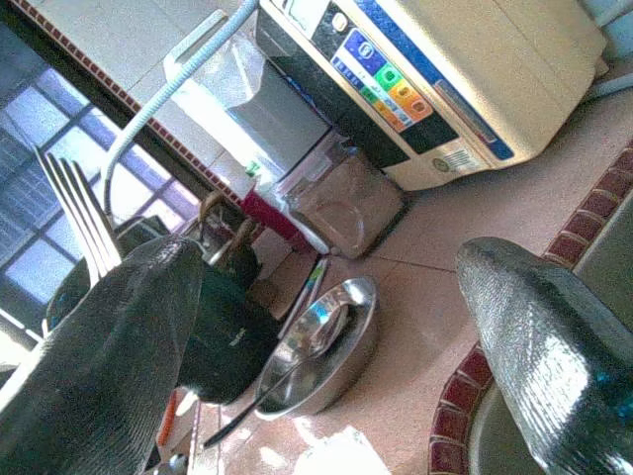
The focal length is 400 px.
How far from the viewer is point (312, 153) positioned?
491mm

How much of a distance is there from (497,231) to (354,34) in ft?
0.676

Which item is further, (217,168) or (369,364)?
(217,168)

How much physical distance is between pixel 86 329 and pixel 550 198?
31.8 centimetres

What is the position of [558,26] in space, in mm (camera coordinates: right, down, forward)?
(201, -171, 323)

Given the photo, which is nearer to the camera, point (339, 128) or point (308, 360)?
point (308, 360)

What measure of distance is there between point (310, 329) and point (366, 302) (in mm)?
78

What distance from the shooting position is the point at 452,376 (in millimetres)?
242

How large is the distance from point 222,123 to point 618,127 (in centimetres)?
42.6

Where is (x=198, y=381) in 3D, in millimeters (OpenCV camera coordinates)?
(-151, 191, 502)

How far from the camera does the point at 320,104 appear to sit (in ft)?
1.601

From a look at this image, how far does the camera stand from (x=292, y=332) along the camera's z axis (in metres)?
0.428

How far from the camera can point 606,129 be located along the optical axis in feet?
0.978

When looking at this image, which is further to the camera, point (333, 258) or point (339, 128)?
point (333, 258)

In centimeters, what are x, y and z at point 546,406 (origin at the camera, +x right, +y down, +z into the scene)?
(3.9, 2.9, 6.6)

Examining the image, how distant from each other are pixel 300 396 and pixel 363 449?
0.160 m

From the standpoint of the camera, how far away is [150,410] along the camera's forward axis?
69 millimetres

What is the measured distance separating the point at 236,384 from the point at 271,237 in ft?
1.394

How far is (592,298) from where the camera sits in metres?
0.064

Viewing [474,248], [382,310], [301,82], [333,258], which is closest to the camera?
[474,248]

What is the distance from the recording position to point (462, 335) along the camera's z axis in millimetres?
265

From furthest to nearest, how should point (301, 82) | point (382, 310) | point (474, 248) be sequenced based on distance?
point (301, 82), point (382, 310), point (474, 248)

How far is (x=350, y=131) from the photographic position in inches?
18.96
